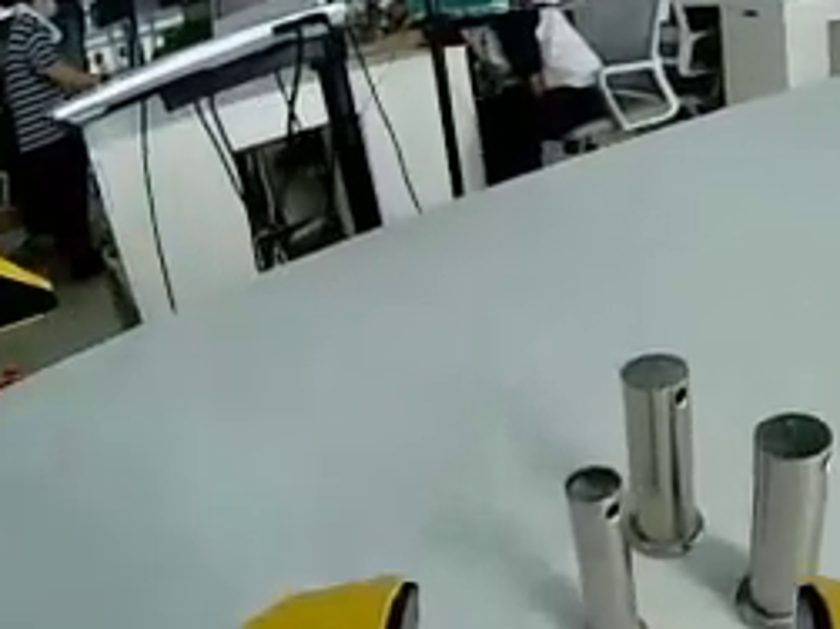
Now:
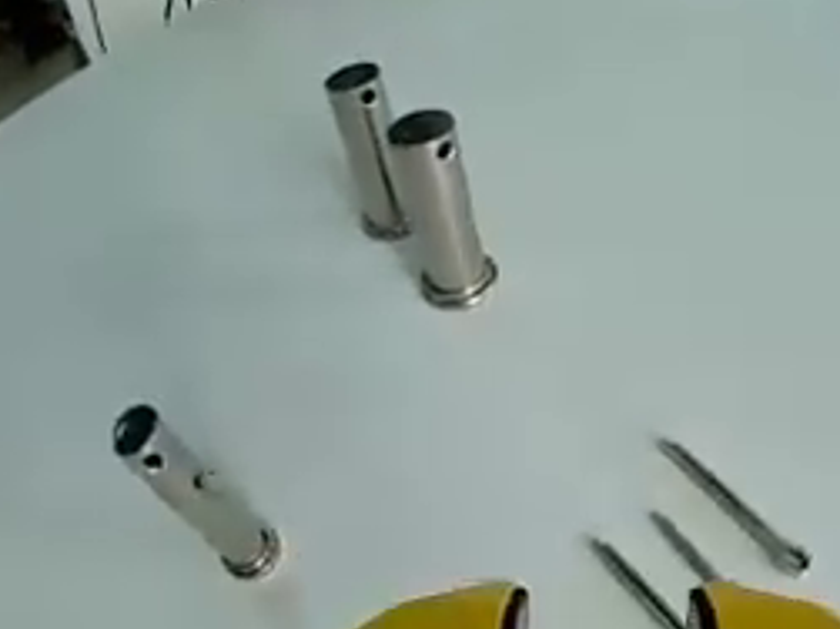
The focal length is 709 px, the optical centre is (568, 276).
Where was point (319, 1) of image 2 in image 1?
[452, 265]
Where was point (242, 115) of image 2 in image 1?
[403, 394]
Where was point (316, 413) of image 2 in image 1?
out of view
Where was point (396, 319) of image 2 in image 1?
out of view
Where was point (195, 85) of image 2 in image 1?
[327, 350]
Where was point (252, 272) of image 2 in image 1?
[488, 598]
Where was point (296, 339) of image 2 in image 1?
out of view
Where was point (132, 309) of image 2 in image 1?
out of view
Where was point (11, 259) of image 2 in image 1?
[113, 535]
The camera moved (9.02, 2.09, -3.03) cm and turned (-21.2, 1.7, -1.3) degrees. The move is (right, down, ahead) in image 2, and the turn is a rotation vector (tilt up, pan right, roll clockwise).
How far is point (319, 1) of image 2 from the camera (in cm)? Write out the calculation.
Same point in image 1: (452, 265)
Lens distortion: too large to triangulate
Depth by eye ≈ 45.7 cm
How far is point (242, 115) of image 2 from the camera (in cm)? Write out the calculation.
Same point in image 1: (403, 394)
Lens distortion: too large to triangulate
Depth by eye ≈ 34.9 cm
